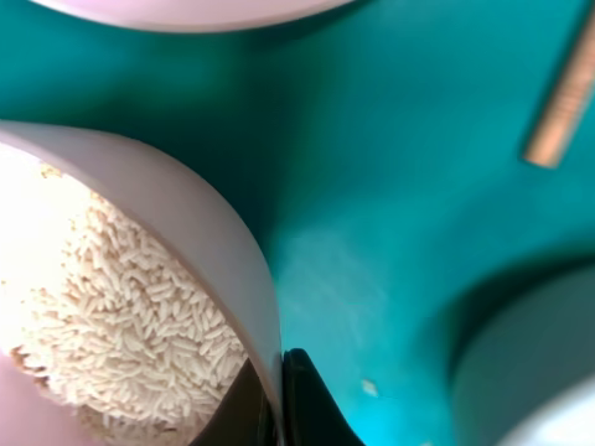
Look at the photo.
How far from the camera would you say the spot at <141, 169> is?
9.8 cm
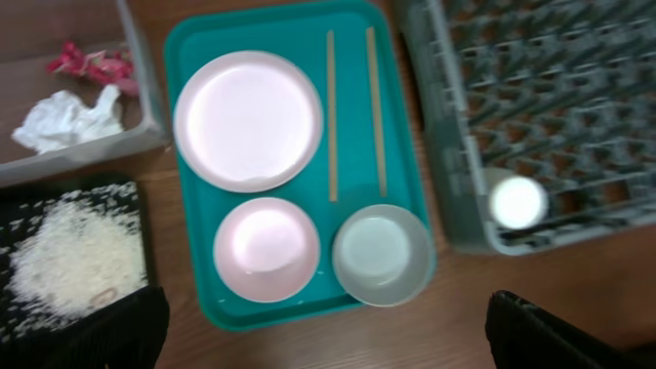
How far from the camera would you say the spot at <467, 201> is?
38.4 cm
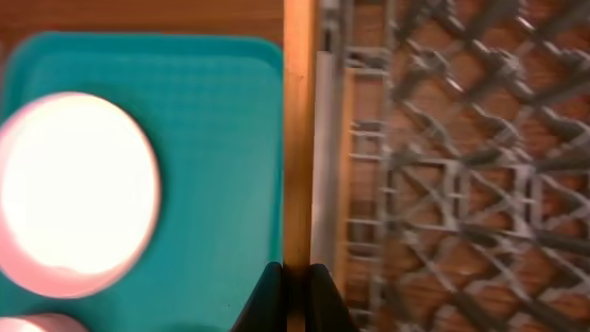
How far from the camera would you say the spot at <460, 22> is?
27.1 cm
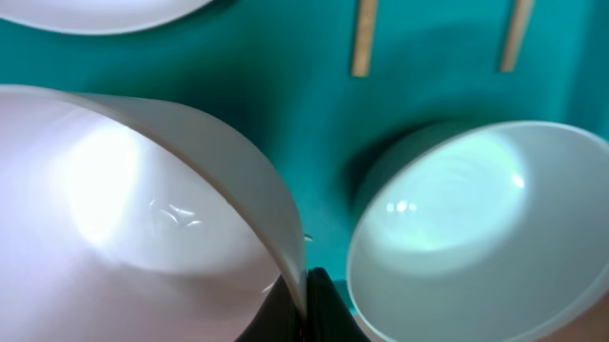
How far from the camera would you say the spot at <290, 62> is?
14.3 cm
